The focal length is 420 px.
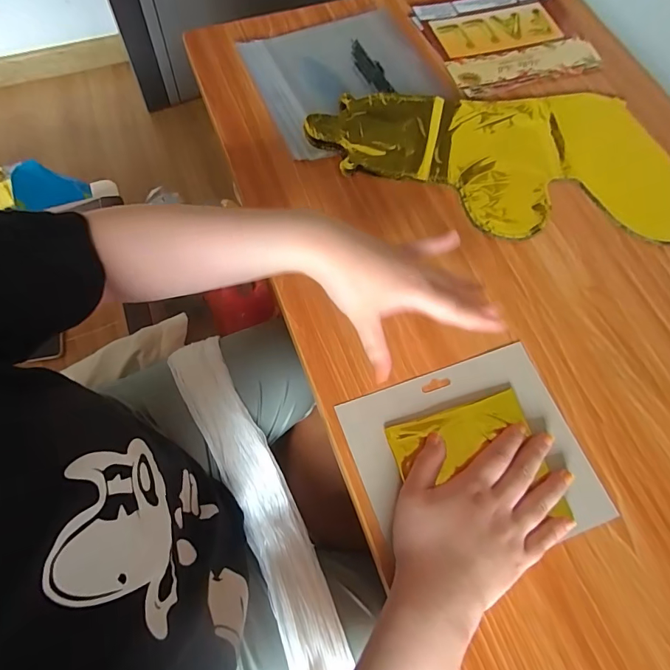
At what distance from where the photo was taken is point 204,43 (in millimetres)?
516

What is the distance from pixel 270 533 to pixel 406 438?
274 millimetres

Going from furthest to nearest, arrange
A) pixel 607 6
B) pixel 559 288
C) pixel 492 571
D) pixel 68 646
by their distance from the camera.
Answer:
pixel 607 6 > pixel 559 288 > pixel 492 571 > pixel 68 646

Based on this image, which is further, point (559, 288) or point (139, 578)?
point (559, 288)

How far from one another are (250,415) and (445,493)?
304 millimetres

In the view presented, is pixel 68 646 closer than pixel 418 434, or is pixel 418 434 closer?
pixel 68 646

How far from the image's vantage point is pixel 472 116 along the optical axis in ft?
1.679

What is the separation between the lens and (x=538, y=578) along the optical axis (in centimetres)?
34.4

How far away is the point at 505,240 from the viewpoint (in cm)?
45.7

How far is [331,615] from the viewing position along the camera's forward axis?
0.487 meters

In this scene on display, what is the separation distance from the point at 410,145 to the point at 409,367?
0.260m

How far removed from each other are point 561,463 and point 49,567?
38.6 cm

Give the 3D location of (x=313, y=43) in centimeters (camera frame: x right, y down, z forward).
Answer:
(-3.0, -37.3, 53.7)

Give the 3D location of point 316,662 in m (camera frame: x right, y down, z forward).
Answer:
(-0.022, 0.360, 0.452)

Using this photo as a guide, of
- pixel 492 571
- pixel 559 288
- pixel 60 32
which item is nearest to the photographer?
pixel 492 571

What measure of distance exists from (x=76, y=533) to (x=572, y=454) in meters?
0.386

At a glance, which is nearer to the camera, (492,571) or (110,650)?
(110,650)

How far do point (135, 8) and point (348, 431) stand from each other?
5.670 ft

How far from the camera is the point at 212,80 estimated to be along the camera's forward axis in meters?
0.508

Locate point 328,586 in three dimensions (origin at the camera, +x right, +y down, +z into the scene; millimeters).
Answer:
(-10, 313, 514)

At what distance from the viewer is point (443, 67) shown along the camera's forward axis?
53.1 cm

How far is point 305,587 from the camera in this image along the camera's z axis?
0.500 metres

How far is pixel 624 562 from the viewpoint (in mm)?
354
